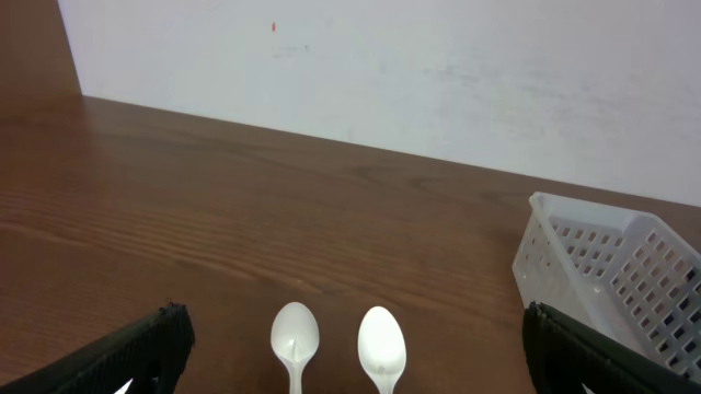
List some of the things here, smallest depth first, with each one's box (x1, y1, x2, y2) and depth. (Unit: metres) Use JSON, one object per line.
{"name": "white plastic spoon", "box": [358, 306, 406, 394], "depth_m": 0.273}
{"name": "white plastic spoon", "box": [271, 302, 320, 394], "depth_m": 0.274}
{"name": "white plastic basket", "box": [513, 193, 701, 382], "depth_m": 0.362}

